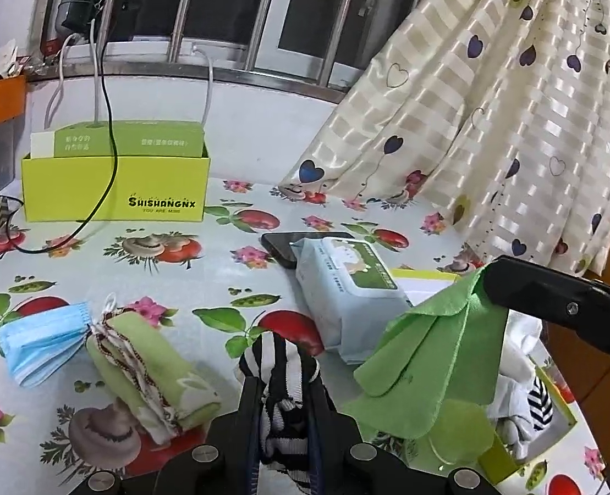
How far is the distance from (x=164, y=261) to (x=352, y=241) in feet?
0.700

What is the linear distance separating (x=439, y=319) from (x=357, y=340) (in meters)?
0.148

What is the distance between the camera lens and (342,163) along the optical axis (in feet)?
2.101

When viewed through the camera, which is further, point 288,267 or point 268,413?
point 288,267

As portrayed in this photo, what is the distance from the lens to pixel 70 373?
20.3 centimetres

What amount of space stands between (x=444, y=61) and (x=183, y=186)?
499mm

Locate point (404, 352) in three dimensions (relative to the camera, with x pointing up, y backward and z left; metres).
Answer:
(-0.047, -0.146, -0.047)

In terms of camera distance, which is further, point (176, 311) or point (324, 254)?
point (324, 254)

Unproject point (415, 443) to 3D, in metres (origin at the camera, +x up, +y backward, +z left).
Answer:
(-0.137, -0.205, -0.083)

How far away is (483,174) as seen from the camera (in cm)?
68.8

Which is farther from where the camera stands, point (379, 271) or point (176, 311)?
point (379, 271)

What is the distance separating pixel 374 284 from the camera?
0.312 meters

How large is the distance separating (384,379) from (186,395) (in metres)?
0.126

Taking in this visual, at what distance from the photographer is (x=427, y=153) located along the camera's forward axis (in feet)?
2.131

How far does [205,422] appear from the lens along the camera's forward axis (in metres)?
0.206

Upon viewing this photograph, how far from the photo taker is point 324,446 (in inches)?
2.96

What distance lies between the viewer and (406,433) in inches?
4.93

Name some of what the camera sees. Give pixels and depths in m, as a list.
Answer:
- black-and-white striped sock (284, 381): 0.109 m
- flowered tablecloth (192, 274): 0.357 m
- blue mask (41, 337): 0.191 m
- green cloth (430, 356): 0.131 m
- folded green towel (148, 367): 0.196 m
